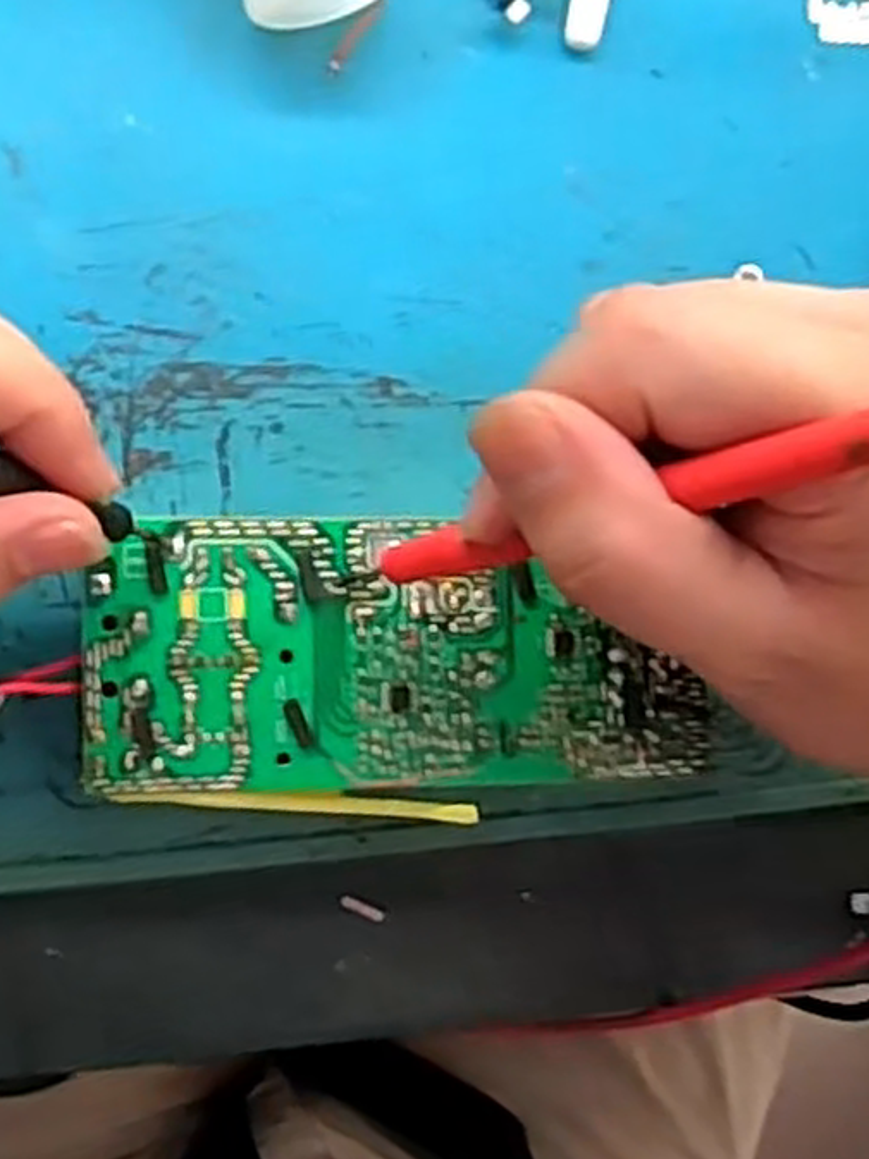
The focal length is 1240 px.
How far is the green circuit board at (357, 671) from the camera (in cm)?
27.1
